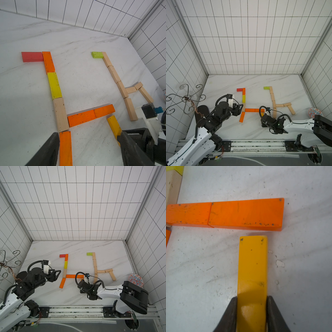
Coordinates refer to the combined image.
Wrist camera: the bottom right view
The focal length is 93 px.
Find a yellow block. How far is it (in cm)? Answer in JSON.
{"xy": [252, 263], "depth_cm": 8.5}
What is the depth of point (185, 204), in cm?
12.7
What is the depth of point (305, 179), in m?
0.095
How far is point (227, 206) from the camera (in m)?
0.106
